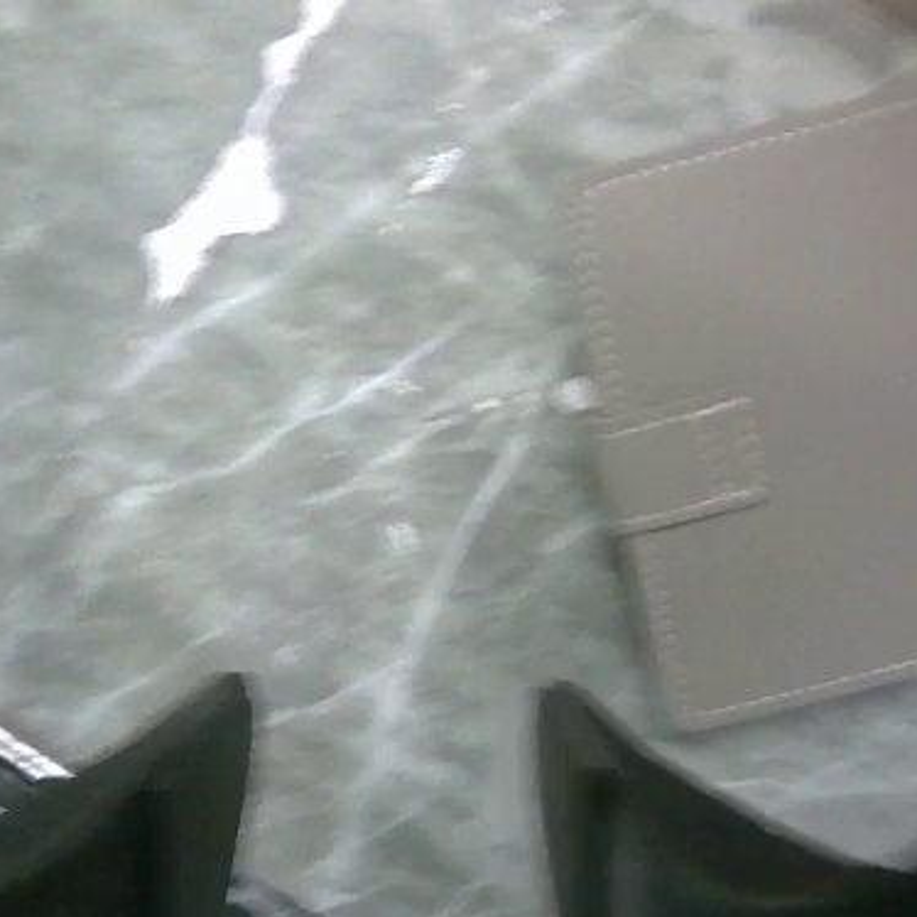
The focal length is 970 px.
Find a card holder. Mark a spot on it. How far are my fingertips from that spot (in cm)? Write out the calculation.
Where the fingertips would meet: at (410, 690), depth ~ 14.9 cm
Card holder: at (807, 418), depth ~ 19.5 cm
Forward = object depth - fingertip depth = 19.5 - 14.9 = 4.6 cm
Right of the fingertips ~ 8.0 cm
Down from the fingertips ~ -5.0 cm
Distance = sqrt(forward**2 + right**2 + down**2) = sqrt(4.6**2 + 8.0**2 + (-5.0)**2) = 10.5 cm
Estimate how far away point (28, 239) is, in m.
0.201
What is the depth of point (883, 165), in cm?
18.4
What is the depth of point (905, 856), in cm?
21.2
